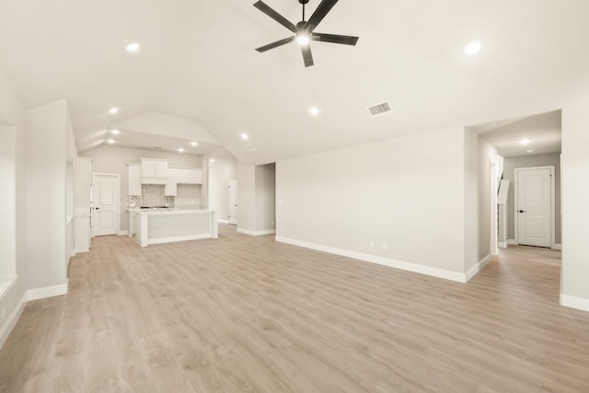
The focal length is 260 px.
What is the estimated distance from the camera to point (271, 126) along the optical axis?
19.4 feet

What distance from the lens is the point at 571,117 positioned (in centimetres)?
320

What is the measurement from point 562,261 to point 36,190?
22.3 ft

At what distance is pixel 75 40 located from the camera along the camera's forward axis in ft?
7.55

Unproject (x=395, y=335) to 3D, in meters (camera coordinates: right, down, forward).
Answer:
(0.97, 1.34, 2.47)

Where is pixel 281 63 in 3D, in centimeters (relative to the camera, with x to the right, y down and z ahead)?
(-20, -200, 386)

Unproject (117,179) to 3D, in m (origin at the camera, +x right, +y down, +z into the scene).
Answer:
(-6.04, -0.56, 8.73)

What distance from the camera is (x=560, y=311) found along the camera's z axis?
120 inches

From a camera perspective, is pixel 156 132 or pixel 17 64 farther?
pixel 156 132

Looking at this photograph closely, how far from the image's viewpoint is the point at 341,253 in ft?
19.2

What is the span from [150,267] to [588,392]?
564cm

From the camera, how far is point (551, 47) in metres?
2.57

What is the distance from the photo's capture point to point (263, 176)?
892 cm

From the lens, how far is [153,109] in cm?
656

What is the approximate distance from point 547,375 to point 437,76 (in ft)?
10.5

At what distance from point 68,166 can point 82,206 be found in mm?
1357

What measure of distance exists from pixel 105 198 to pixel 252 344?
8.69m

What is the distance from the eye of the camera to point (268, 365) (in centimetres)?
203

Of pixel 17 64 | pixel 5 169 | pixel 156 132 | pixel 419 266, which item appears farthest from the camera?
pixel 156 132

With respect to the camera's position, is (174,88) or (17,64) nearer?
(17,64)

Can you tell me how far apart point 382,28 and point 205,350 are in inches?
147

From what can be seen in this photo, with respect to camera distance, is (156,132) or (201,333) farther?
(156,132)

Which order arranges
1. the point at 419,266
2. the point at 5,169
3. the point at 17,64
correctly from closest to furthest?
the point at 17,64 < the point at 5,169 < the point at 419,266
